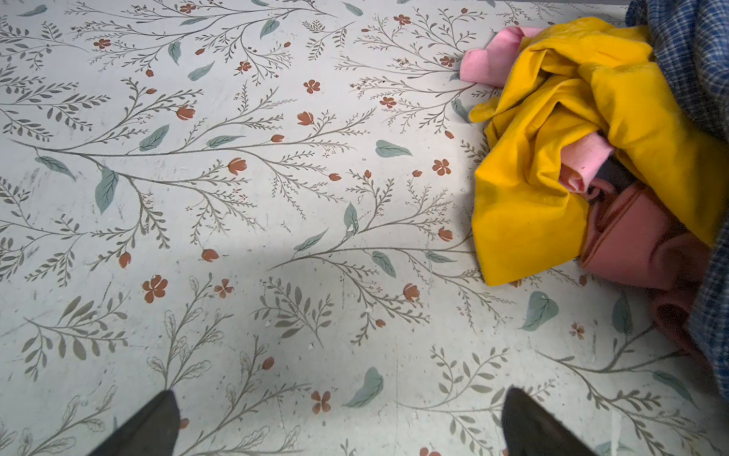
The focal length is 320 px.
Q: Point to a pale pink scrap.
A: (490, 55)
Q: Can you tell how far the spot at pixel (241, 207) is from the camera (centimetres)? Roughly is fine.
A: 24
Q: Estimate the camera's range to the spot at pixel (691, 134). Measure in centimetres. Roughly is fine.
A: 22
